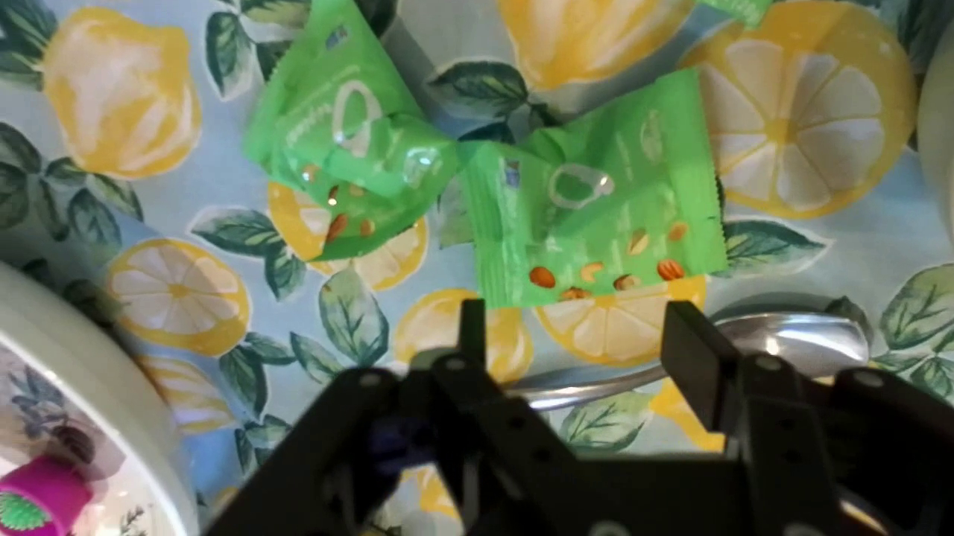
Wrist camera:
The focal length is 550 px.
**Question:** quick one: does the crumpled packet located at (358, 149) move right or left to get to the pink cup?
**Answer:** Left.

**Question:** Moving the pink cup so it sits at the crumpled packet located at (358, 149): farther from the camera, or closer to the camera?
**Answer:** Closer.

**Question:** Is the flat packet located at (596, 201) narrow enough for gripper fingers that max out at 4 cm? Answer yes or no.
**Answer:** No.

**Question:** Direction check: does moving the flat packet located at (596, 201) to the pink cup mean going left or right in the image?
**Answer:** Left.

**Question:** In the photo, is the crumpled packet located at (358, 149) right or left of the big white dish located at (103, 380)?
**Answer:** Right.

